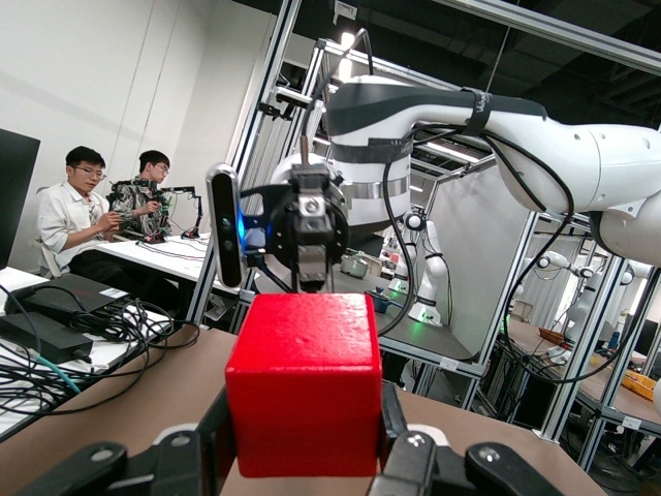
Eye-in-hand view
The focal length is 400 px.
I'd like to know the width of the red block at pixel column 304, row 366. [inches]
1.9 inches.
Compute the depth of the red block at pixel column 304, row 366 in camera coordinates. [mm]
122 millimetres.
